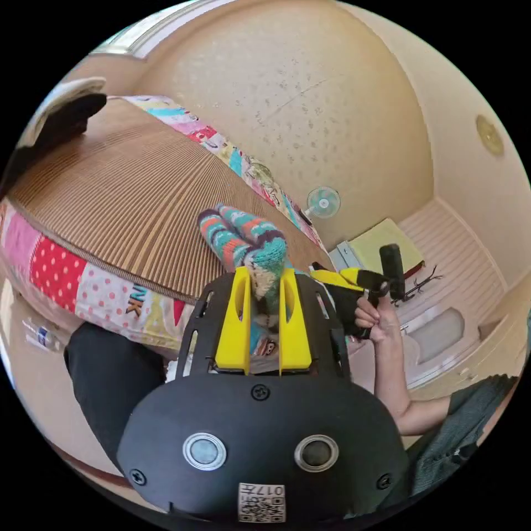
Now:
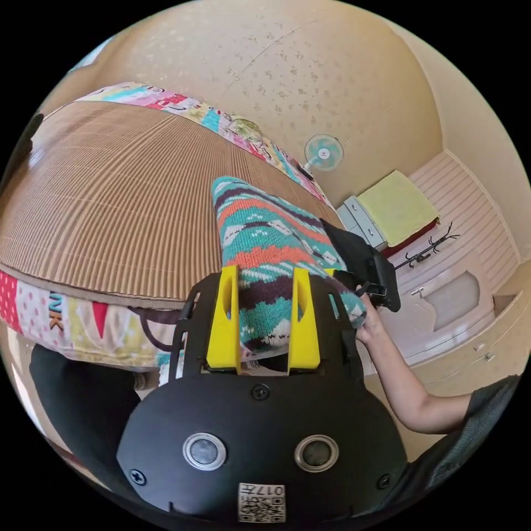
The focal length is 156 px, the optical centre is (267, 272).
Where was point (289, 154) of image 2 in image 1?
[293, 200]
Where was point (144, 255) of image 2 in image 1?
[207, 274]
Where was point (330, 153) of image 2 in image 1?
[329, 203]
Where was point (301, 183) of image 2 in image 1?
[301, 229]
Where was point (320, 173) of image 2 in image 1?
[318, 220]
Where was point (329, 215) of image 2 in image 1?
[323, 258]
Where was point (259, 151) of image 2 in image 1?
[270, 197]
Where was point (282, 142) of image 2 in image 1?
[289, 189]
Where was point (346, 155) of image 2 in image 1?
[343, 204]
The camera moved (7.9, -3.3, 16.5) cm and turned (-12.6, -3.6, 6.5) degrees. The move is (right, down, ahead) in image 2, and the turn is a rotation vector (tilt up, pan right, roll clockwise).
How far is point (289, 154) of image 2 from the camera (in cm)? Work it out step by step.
Same point in image 1: (293, 200)
Lens distortion: too large to triangulate
Depth ≈ 162.2 cm
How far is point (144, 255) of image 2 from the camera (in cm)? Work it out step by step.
Same point in image 1: (207, 274)
Lens distortion: too large to triangulate
Depth ≈ 21.4 cm
